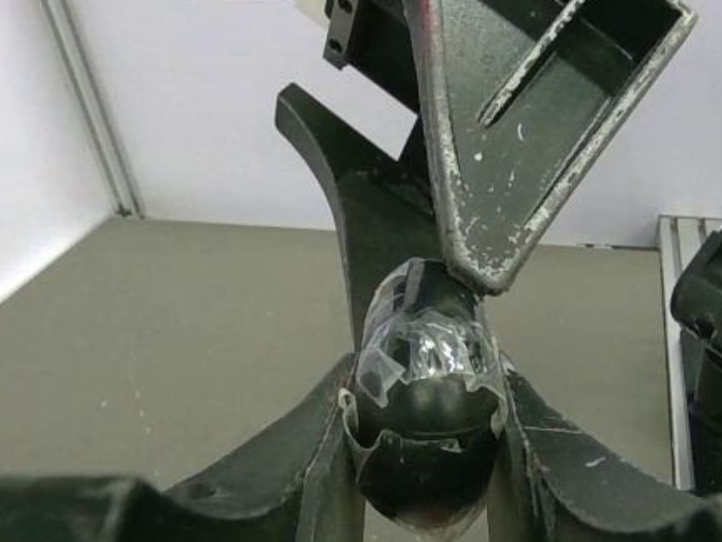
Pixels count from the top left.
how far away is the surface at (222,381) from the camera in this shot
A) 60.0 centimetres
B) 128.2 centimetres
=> A) 60.0 centimetres
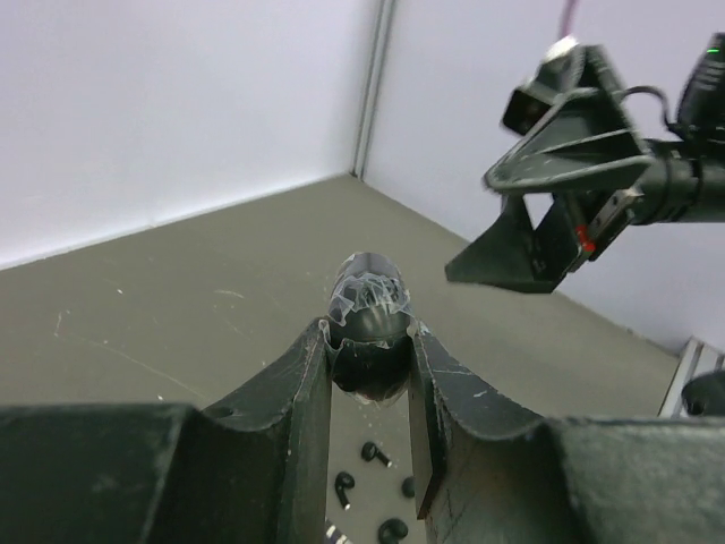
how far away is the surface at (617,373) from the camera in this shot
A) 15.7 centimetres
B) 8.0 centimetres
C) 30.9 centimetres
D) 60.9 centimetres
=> D) 60.9 centimetres
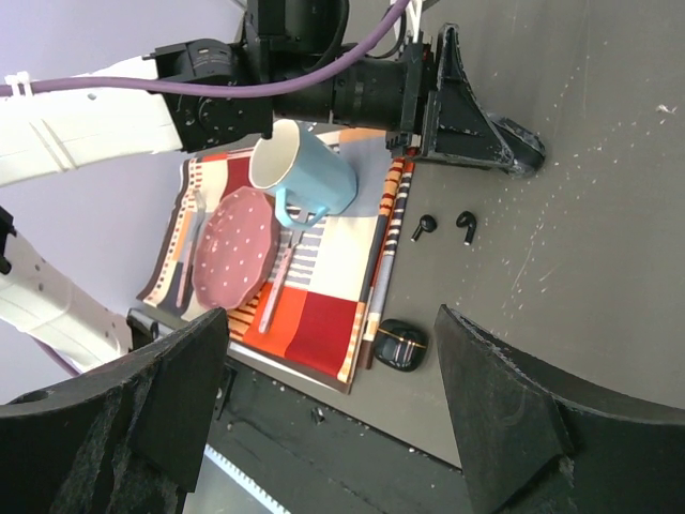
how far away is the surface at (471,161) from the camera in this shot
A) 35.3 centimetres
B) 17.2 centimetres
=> A) 35.3 centimetres
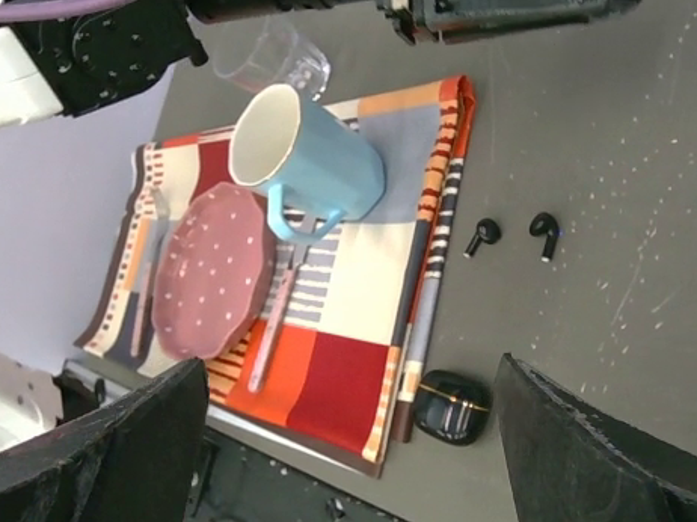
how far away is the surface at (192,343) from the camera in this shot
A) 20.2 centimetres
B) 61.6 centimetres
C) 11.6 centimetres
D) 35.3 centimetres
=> B) 61.6 centimetres
